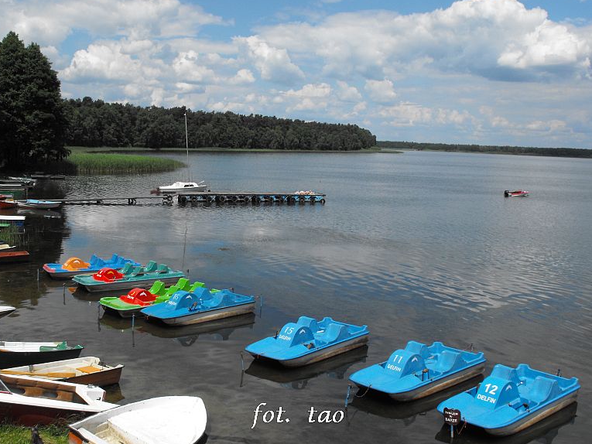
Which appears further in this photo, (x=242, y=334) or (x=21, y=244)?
(x=21, y=244)

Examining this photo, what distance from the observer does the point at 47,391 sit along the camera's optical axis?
16.4 m

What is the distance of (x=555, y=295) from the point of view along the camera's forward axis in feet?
113

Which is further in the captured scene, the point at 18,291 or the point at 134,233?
the point at 134,233

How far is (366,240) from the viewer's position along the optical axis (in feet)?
161

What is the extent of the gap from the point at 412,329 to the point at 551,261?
22187 mm

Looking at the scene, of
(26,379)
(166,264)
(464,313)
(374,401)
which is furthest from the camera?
(166,264)

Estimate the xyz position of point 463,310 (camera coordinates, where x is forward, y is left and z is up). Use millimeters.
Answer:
(30245, -8208, -4354)

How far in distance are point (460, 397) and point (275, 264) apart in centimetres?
2054

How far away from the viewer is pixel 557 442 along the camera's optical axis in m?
18.0

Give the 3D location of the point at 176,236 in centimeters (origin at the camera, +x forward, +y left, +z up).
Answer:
(4685, 928, -112)

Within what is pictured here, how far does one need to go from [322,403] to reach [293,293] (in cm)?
1274

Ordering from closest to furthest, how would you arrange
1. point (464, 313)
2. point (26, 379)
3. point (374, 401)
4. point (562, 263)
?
point (26, 379)
point (374, 401)
point (464, 313)
point (562, 263)

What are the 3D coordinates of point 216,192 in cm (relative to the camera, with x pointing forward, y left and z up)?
(7318, 970, 352)

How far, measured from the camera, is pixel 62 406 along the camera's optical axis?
15380mm

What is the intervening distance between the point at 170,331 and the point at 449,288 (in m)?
16.9

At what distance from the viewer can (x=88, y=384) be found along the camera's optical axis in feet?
56.8

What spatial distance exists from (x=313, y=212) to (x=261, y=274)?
31.2 m

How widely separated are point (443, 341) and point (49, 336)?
15845 mm

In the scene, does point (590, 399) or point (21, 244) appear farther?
point (21, 244)

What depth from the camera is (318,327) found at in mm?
23877

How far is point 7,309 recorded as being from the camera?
2401cm

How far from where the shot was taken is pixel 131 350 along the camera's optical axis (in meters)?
22.4
